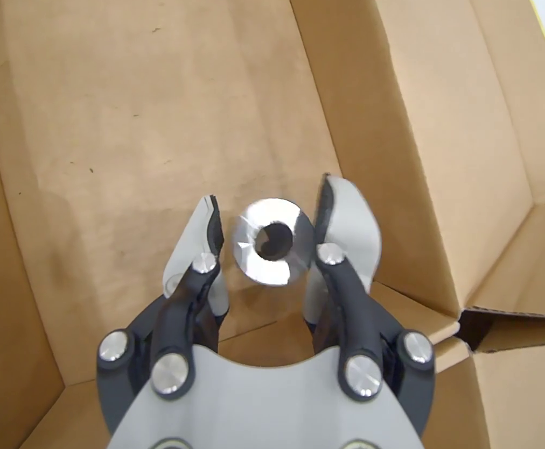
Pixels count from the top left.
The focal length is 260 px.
the spot at (103, 153) range from camera (millimeters): 150
which nearer the spot at (18, 73) vs the spot at (204, 284): spot at (204, 284)
Distance (the spot at (82, 167), the spot at (249, 70)) (millimeters): 119
the spot at (233, 62) camera distance (millimeters): 159
the spot at (249, 70) distance to camera (millimeters): 161
closer to camera (the spot at (82, 167) vs the spot at (467, 27)): spot at (82, 167)
